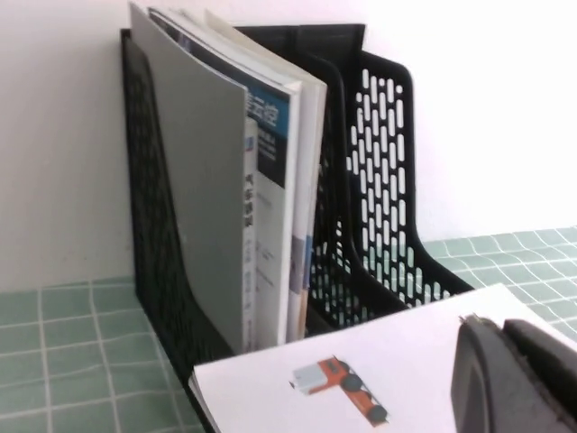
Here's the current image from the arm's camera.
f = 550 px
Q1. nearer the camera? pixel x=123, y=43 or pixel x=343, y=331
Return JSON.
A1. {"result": "pixel x=343, y=331"}

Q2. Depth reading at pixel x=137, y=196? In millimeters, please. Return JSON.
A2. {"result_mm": 519}

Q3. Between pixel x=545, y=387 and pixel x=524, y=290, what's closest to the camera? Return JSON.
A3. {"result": "pixel x=545, y=387"}

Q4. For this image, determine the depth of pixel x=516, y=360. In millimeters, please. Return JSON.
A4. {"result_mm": 95}

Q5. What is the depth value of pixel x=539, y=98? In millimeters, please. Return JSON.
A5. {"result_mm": 759}

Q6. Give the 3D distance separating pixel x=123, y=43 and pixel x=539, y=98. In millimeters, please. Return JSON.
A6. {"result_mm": 563}

